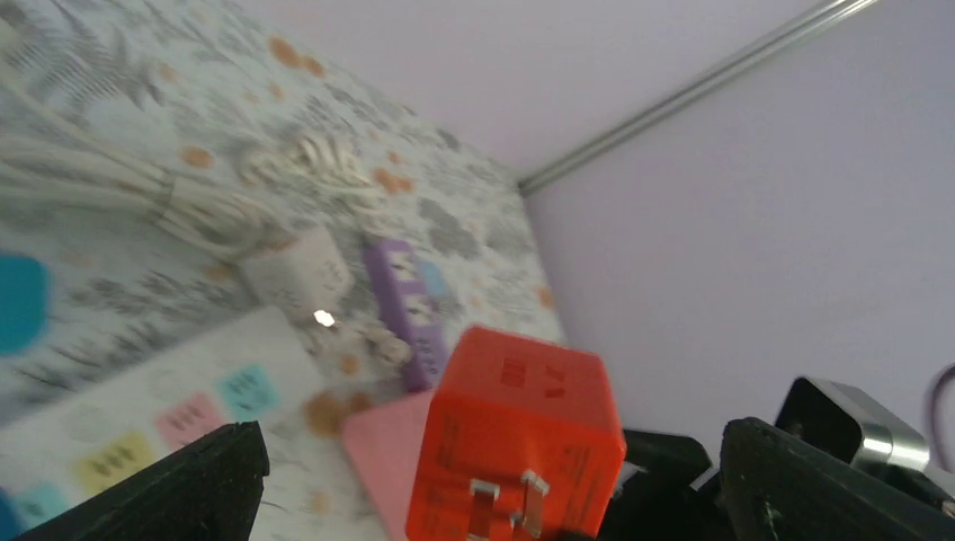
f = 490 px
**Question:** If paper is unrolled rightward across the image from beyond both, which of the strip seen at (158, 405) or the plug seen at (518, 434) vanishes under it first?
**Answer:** the strip

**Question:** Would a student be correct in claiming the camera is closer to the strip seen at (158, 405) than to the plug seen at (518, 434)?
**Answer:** no

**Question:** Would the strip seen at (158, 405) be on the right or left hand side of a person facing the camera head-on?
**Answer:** right

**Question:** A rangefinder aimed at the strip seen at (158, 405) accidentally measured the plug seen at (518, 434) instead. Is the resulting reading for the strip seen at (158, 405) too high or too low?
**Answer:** too low

